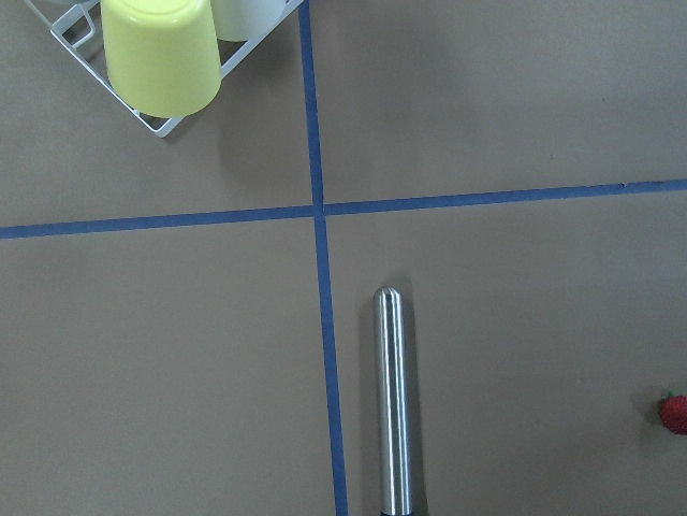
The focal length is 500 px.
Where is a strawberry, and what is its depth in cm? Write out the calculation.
Location: (673, 405)
Edge pixels: (673, 395), (673, 431)
Size in the image = 431 - 395 = 36 px
Physical size ≈ 2.9 cm
Distance = focal length · physical size / size in the image = 500 · 2.9 / 36 = 40.3 cm
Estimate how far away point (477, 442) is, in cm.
40.9
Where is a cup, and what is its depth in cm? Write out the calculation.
Location: (161, 42)
Edge pixels: (106, 59), (219, 59)
Size in the image = 219 - 106 = 113 px
Physical size ≈ 7.1 cm
Distance = focal length · physical size / size in the image = 500 · 7.1 / 113 = 31.4 cm
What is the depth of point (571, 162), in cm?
43.5
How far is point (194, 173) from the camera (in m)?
0.425
